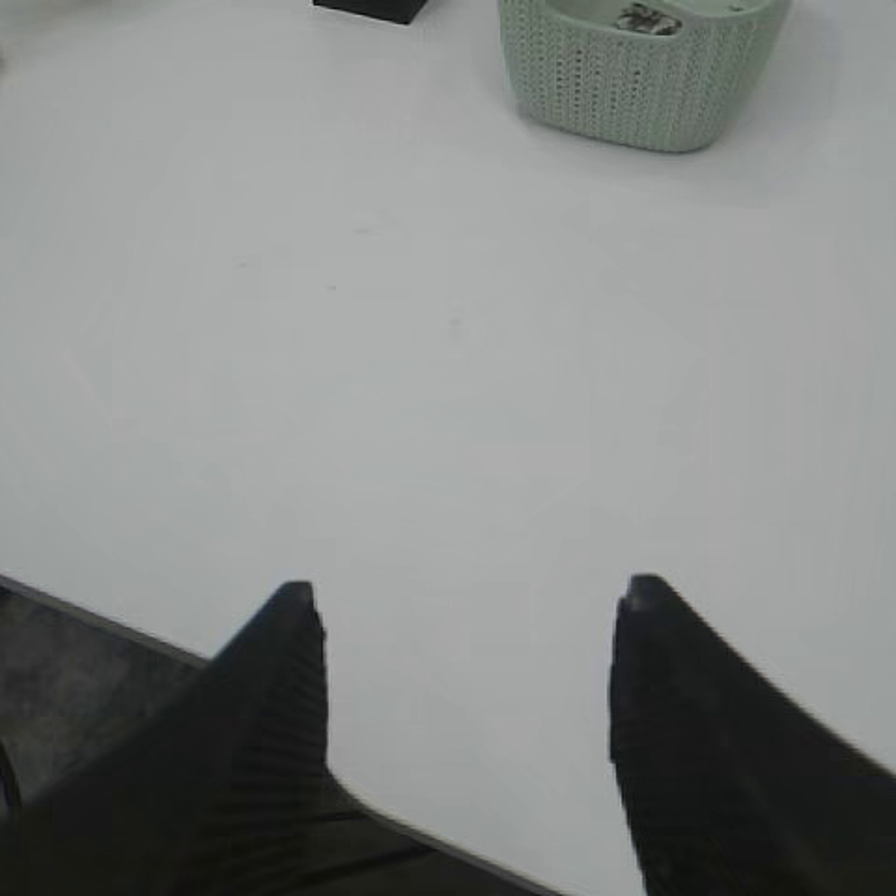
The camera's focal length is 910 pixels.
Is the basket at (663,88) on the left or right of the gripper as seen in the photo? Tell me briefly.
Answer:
Relative to the gripper, the basket at (663,88) is on the right.
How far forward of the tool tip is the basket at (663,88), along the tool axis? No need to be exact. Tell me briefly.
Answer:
The gripper's remaining advance to be level with the basket at (663,88) is 40 centimetres.
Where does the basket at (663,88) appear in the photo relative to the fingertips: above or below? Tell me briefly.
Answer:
The basket at (663,88) appears above the fingertips in the photo.
